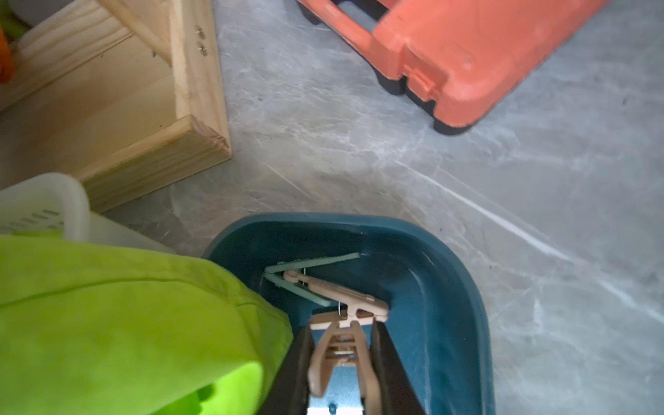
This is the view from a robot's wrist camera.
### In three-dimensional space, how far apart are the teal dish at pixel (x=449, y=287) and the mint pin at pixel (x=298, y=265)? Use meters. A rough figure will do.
About 0.11 m.

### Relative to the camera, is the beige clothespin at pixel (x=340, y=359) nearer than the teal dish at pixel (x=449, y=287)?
Yes.

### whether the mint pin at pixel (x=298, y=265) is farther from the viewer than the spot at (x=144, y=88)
No.

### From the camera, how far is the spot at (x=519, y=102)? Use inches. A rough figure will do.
About 7 in.

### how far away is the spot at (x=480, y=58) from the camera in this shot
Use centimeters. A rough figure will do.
About 14 cm.

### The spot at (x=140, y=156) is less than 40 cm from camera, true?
Yes.

